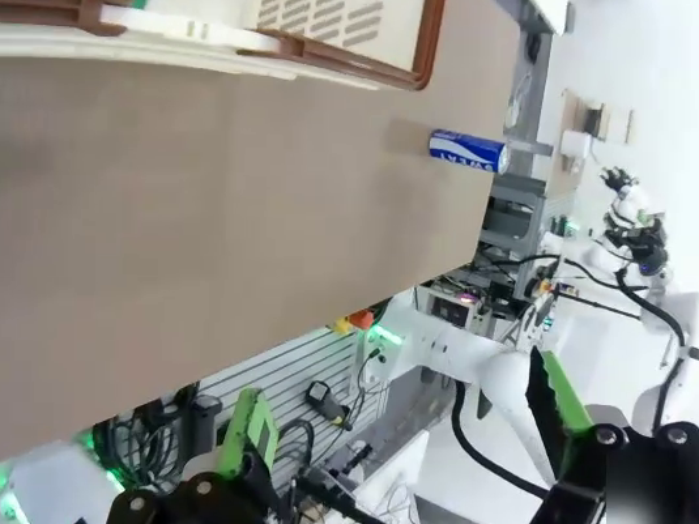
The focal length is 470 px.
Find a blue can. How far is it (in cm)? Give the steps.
Location: (476, 152)
Endpoints: (430, 143), (507, 159)
Apparent span = √((507 - 430)² + (159 - 143)²) = 79 px
Physical span ≈ 13.1 cm
Depth = focal length · physical span / apparent span = 470 · 13.1 / 79 = 77.9 cm
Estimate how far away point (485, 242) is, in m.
3.00
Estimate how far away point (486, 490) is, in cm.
356.2
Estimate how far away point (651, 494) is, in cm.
8.5
